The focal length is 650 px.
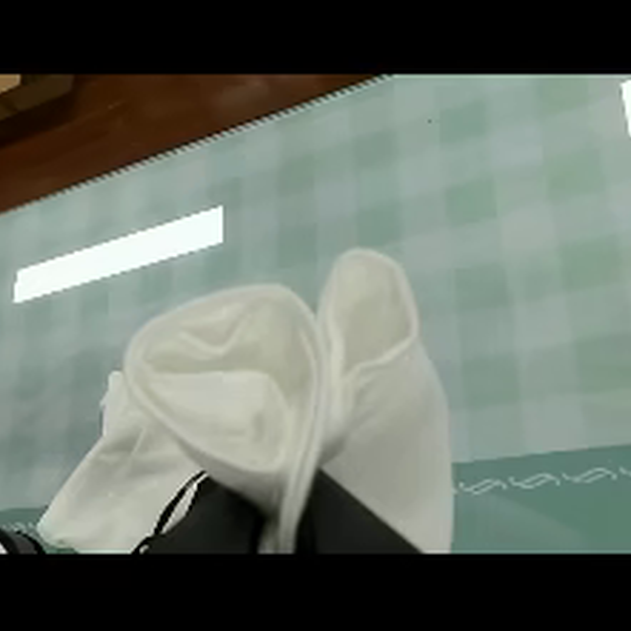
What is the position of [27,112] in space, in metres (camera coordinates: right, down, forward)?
(-0.863, -0.607, 1.946)

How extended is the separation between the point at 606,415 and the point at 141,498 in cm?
37.0

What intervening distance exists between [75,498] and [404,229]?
0.375m

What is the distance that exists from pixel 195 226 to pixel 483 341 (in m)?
0.306

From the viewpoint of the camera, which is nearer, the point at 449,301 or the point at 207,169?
the point at 449,301

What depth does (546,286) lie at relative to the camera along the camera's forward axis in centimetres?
49.3

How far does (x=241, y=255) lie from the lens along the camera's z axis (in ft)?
2.012

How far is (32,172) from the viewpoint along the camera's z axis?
1.829 m

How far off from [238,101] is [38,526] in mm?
1266

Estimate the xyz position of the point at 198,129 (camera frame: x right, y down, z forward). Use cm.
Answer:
(-29.2, -46.2, 164.0)

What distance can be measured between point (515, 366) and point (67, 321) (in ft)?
1.479

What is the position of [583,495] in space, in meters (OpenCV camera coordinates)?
(0.174, 0.117, 0.433)

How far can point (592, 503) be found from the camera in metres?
0.429

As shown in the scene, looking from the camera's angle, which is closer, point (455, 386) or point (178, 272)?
point (455, 386)

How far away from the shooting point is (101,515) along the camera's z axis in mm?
557

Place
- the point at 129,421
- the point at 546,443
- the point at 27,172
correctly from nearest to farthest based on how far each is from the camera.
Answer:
the point at 546,443 → the point at 129,421 → the point at 27,172

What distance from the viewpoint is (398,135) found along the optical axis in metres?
0.591

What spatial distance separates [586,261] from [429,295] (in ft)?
0.372

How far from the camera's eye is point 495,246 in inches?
20.47

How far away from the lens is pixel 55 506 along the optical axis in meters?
0.577

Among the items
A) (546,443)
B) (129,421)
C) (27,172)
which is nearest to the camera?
(546,443)

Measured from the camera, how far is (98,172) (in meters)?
1.722

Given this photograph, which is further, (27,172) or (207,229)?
(27,172)
